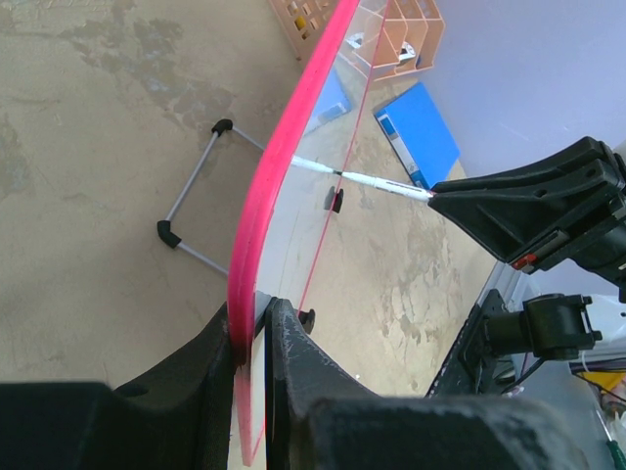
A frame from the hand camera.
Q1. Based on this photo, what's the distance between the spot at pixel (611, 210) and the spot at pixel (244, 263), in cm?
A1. 30.6 cm

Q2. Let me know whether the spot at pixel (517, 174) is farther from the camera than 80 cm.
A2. no

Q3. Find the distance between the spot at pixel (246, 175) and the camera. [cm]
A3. 43.9 cm

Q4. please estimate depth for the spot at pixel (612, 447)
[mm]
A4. 924 mm

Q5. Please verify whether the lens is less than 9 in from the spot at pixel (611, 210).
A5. no

